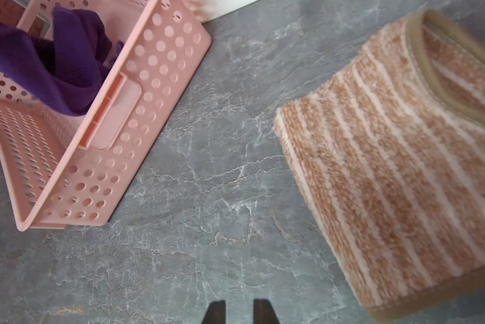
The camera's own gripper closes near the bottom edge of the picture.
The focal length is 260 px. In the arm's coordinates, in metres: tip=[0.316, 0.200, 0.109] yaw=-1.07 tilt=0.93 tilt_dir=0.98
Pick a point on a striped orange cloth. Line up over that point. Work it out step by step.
Striped orange cloth: pixel (422, 165)
Where the gripper would land: (237, 317)
Gap right in the image ≈ 0.072 m
Gap up in the image ≈ 0.067 m
Image right, in the arm's axes = (cos(yaw), sin(yaw)) = (cos(-1.07), sin(-1.07)) = (0.480, -0.877)
Image up, in the arm's axes = (-sin(yaw), cos(yaw)) = (0.877, 0.480)
Move = gap right · image right + gap up · image up = 0.072 · (0.480, -0.877) + 0.067 · (0.877, 0.480) = (0.093, -0.031) m
Goal = tip + move = (0.316, 0.200) + (0.093, -0.031) = (0.409, 0.169) m
Distance to move = √(0.093² + (-0.031)²) = 0.098 m
Lined up already (within 0.02 m)? 0.098 ≥ 0.02, so no
